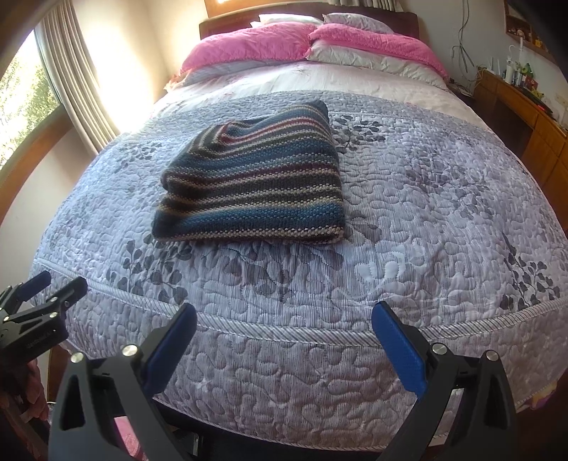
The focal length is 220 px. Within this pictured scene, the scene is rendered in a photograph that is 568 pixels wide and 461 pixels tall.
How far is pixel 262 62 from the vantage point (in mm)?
776

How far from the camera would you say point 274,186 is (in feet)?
0.86

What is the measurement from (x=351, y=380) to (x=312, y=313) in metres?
0.09

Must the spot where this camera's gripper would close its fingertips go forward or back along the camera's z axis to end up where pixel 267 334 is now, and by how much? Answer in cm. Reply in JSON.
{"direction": "forward", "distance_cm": 8.5}

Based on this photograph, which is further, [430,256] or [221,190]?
[221,190]

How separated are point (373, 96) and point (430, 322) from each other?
0.61 m

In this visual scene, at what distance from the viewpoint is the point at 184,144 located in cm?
50.8

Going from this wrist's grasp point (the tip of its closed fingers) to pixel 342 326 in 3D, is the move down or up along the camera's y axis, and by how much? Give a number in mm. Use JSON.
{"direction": "down", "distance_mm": 51}

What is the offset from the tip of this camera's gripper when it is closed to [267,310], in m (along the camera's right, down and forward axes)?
(-0.020, 0.039, 0.101)

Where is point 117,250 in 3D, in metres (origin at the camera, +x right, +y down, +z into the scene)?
(-0.297, 0.015, 0.306)

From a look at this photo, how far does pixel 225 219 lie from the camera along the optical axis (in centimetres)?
25.9

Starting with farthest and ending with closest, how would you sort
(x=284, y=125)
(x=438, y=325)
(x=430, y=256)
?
1. (x=284, y=125)
2. (x=430, y=256)
3. (x=438, y=325)

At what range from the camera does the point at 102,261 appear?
0.30 meters

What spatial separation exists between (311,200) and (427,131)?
0.40 meters

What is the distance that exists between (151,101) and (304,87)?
69.19 inches

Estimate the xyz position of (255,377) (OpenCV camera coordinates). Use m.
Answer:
(-0.030, 0.141, 0.194)

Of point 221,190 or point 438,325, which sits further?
point 221,190

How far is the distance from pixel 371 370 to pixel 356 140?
40.2 cm

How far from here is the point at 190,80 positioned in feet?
2.71

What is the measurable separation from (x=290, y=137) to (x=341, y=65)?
80.1cm

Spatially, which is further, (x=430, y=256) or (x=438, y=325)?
(x=430, y=256)

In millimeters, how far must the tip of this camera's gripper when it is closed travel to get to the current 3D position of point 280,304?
107

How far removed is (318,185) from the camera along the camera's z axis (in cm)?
24.9

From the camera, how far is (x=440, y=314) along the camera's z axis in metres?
0.20

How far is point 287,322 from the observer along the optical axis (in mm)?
218

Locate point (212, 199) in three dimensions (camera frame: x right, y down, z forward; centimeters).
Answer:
(-9.8, -5.9, 28.3)

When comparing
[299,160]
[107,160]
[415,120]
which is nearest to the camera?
[299,160]
